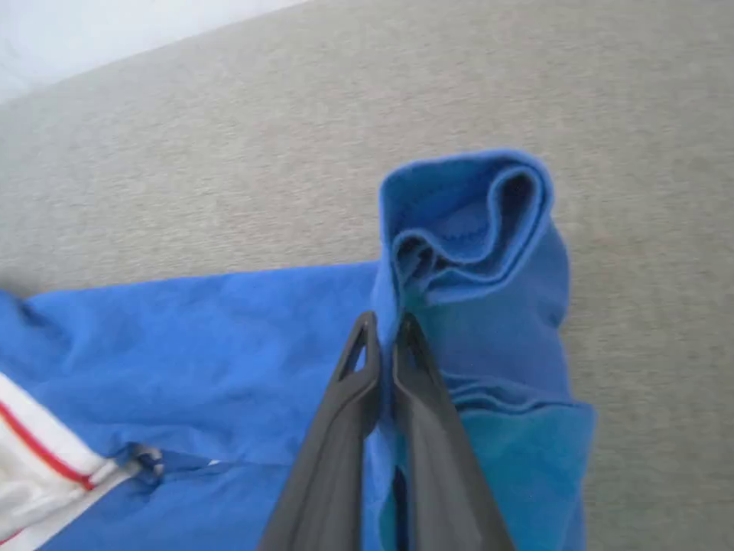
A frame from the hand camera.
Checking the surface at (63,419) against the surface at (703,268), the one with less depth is the surface at (703,268).
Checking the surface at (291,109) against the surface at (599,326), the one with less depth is the surface at (599,326).
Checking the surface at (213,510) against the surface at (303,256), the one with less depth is the surface at (213,510).
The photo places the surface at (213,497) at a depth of 160 millimeters.
